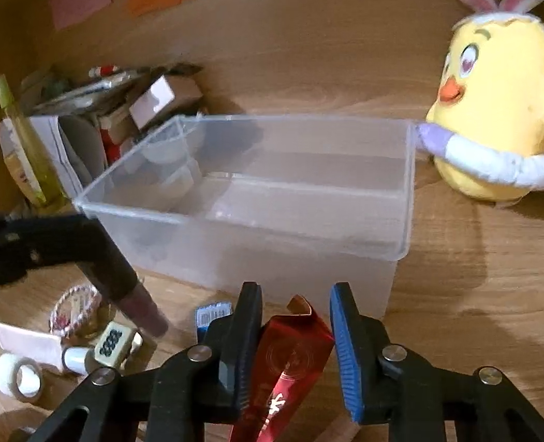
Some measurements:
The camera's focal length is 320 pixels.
**Question:** Is pixel [441, 1] less than 100mm from the camera? (Y/N)
**Answer:** N

**Question:** Camera distance of pixel [179, 66], in millimetres? Digits only.
**Answer:** 357

**Question:** Distance of pixel [438, 122] relative to pixel [141, 113], in millimetres? Digits only.
**Answer:** 342

